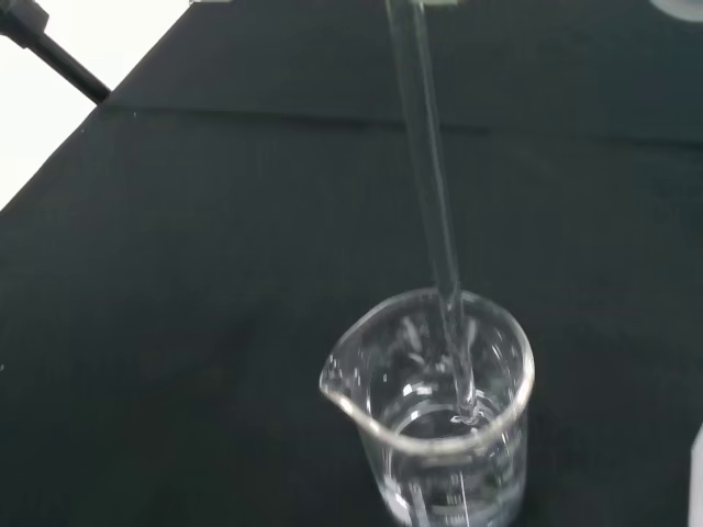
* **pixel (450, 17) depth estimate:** 56 cm
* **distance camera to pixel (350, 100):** 51 cm
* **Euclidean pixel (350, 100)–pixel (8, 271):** 27 cm
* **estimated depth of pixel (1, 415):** 37 cm
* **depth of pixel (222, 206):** 45 cm
